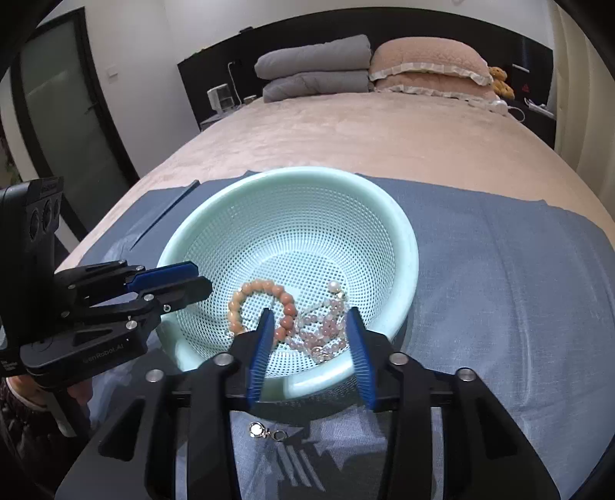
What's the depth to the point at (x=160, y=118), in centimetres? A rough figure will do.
143 centimeters.

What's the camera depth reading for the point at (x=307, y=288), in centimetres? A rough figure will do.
23 centimeters.

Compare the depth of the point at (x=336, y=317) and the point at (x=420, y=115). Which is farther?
The point at (x=420, y=115).

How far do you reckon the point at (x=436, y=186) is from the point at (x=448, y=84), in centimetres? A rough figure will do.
101 centimeters.

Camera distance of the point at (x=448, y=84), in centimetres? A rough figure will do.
77 centimeters.

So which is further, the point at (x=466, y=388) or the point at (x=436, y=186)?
The point at (x=436, y=186).

